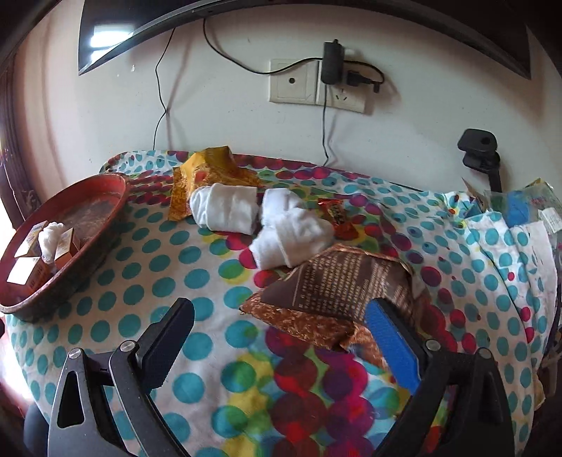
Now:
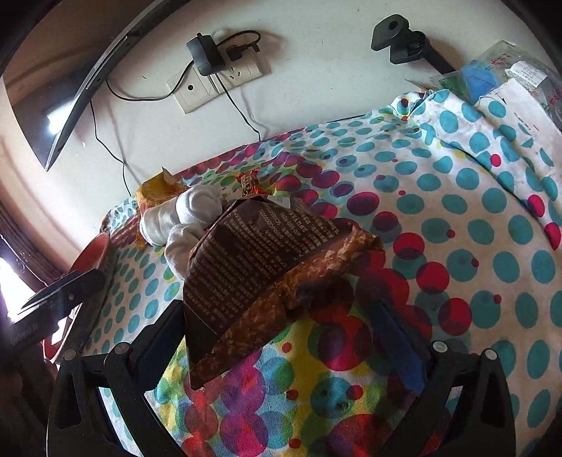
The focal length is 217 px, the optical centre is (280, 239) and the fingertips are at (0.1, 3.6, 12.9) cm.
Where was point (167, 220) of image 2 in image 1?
[244, 210]
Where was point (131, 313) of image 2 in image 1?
[157, 301]
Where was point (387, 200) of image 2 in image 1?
[445, 280]
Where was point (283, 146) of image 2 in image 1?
[358, 188]
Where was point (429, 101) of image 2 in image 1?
[486, 216]
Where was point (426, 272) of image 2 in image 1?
[465, 338]
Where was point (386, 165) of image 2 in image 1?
[443, 250]
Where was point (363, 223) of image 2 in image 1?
[432, 293]
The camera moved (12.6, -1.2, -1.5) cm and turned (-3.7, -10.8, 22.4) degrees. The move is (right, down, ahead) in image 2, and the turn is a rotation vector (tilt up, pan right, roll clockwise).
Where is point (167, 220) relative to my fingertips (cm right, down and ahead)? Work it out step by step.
Match in image 1: (244, 210)
Lens distortion: too large to triangulate
Estimated depth: about 23.1 cm
Right of the camera: about -13.4 cm
Down from the camera: about -2.2 cm
Offset = (right, down, depth) - fingertips = (-13.4, -2.2, 23.1) - (0.1, 3.6, 12.9) = (-13.5, -5.8, 10.2) cm
Would closing now pinch that exact spot? no
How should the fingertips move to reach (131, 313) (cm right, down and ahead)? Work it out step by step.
Match in image 1: (157, 301)
Lens distortion: too large to triangulate
Estimated depth: about 20.1 cm
Right of the camera: about -17.6 cm
Down from the camera: about 8.8 cm
Offset = (right, down, depth) - fingertips = (-17.6, 8.8, 20.1) - (0.1, 3.6, 12.9) = (-17.7, 5.2, 7.2) cm
Would closing now pinch that exact spot? no
